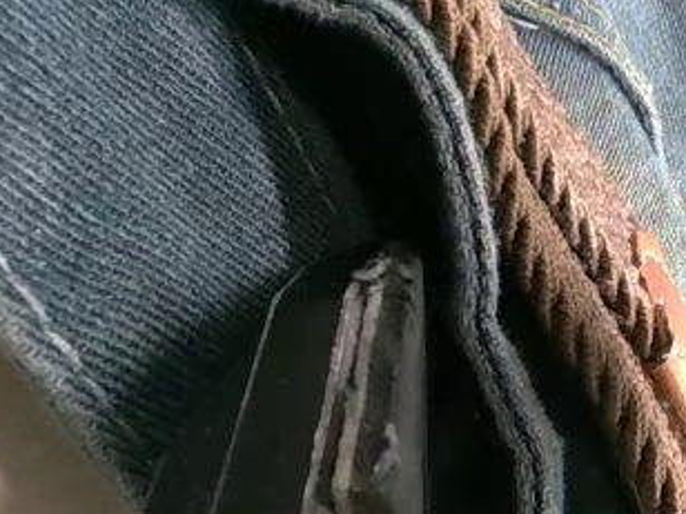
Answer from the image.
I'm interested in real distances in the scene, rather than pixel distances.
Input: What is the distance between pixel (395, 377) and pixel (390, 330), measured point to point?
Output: 0.8 cm
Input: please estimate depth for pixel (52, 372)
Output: 7.9 cm
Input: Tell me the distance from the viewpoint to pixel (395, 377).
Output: 7.3 cm
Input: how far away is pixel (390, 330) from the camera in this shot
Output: 8.1 cm
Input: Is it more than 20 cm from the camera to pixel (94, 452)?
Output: no
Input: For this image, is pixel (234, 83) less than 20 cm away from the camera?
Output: yes
